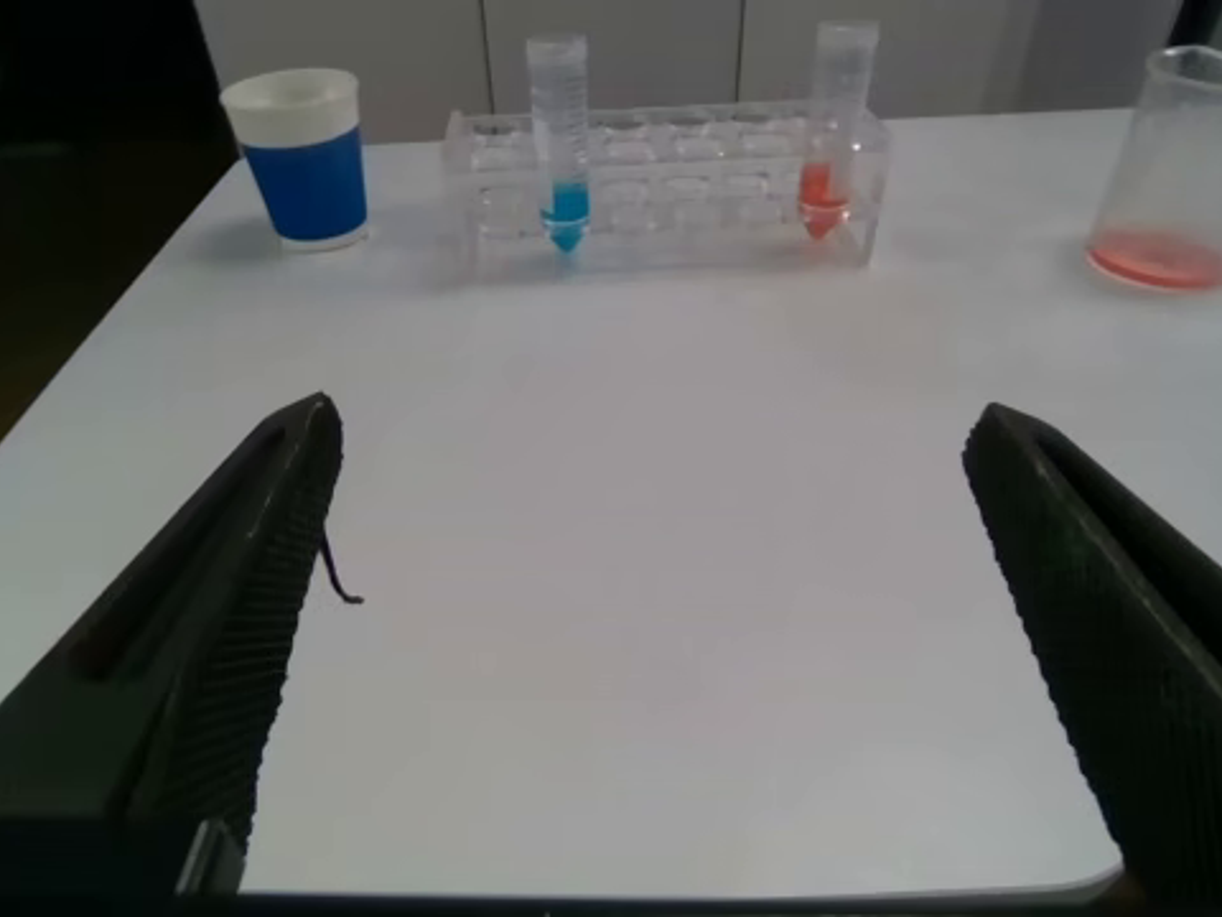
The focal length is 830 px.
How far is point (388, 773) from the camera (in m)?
0.243
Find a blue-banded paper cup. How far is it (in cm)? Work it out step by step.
Pixel: (294, 105)
Edge pixels: (288, 72), (300, 248)
Apparent span = sqrt((300 - 288)^2 + (248 - 72)^2) = 176 px
Actual span ≈ 10.4 cm
Depth = focal length * actual span / apparent span = 830 * 10.4 / 176 = 49.0 cm
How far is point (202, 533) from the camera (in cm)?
8.7
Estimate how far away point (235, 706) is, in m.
0.081
